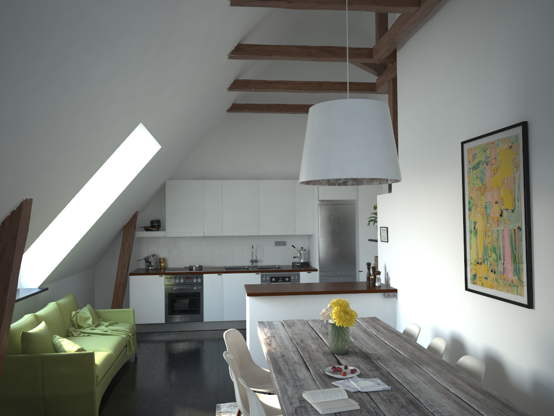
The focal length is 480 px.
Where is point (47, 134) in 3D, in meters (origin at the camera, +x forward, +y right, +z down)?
(2.86, -1.37, -0.44)

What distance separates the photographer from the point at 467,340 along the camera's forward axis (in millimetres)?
3826

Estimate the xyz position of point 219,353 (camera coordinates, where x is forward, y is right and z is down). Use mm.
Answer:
(6159, -733, 1865)

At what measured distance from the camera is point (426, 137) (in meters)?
4.57

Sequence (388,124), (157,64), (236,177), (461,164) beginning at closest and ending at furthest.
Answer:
(388,124) → (157,64) → (461,164) → (236,177)

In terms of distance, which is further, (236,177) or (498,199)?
(236,177)

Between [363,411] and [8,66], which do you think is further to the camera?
[363,411]

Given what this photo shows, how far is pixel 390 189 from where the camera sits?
5.60 meters

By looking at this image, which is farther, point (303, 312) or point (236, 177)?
point (236, 177)

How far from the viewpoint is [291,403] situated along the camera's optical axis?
2.40 m

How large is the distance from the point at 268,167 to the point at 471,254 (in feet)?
16.5

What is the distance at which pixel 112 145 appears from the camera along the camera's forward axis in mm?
4063

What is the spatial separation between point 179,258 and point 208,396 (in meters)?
3.73

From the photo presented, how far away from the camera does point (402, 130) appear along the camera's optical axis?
5184mm

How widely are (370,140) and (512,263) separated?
4.18 feet

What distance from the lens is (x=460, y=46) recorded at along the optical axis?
3910mm

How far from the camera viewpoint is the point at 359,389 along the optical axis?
100 inches

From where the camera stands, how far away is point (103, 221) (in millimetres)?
5953

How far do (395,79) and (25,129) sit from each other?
4195mm

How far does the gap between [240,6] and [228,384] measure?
3706 millimetres

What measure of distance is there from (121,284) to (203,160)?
2.44m

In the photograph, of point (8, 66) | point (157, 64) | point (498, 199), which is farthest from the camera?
point (157, 64)

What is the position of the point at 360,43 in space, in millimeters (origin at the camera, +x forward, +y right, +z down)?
(7915, 1370, -2709)
